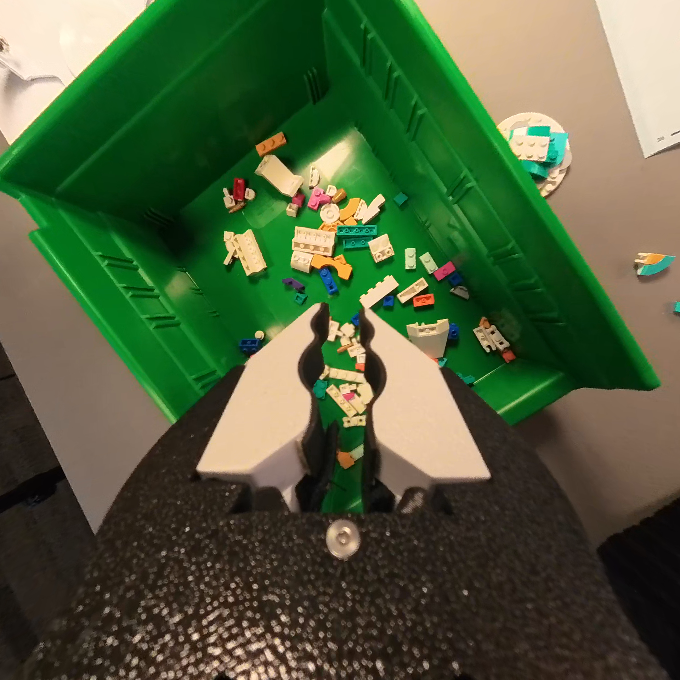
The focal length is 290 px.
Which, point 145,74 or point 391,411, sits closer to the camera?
point 391,411

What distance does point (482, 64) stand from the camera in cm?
21.4

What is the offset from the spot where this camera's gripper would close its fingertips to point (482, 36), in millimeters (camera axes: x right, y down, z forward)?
(105, -210, 60)

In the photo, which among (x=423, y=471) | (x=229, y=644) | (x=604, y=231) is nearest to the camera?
(x=229, y=644)

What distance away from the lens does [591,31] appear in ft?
0.678

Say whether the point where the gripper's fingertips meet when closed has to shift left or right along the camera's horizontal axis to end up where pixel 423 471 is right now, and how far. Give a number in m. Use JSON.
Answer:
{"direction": "right", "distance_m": 0.019}

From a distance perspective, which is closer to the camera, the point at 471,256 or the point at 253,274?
the point at 471,256

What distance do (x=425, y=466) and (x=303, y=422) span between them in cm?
3.2

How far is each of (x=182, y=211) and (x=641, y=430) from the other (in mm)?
423

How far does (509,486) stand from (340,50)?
9.71 inches

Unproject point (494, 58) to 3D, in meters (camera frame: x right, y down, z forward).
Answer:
(0.115, -0.210, 0.213)

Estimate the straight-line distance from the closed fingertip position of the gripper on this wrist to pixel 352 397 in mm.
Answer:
111

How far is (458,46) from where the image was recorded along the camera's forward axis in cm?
21.4

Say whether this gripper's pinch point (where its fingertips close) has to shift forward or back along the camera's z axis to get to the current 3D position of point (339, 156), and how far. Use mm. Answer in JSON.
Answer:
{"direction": "forward", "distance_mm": 74}

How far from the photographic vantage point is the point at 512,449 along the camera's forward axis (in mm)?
69

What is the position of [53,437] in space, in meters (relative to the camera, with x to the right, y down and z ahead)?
(-0.275, 0.094, 0.273)

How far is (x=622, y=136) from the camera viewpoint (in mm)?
213

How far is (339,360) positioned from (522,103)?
242 millimetres

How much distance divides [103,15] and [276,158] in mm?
180

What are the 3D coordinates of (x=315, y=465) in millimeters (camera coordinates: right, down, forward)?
(-7, 34, 76)

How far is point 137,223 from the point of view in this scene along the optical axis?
0.728 ft

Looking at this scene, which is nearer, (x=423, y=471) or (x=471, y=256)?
(x=423, y=471)

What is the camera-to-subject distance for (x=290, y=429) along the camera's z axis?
7.3 centimetres

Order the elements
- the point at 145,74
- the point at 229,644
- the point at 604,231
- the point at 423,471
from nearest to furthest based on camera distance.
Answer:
the point at 229,644 → the point at 423,471 → the point at 145,74 → the point at 604,231

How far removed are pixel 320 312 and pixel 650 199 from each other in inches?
10.92

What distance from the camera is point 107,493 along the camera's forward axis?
27.6 cm

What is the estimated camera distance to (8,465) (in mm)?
1138
